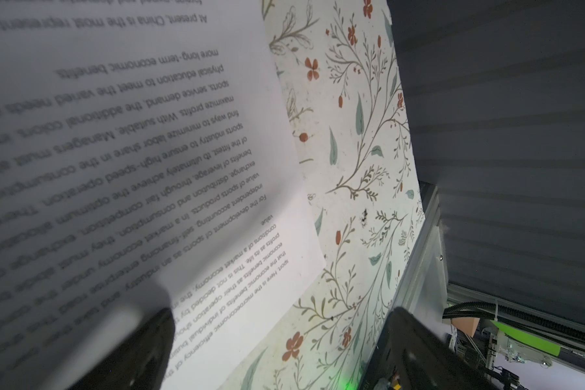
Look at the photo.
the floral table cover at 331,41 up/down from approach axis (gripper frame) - 109 mm up
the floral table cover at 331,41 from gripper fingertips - 168 mm
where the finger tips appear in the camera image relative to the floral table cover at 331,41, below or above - below
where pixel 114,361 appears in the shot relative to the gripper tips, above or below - below
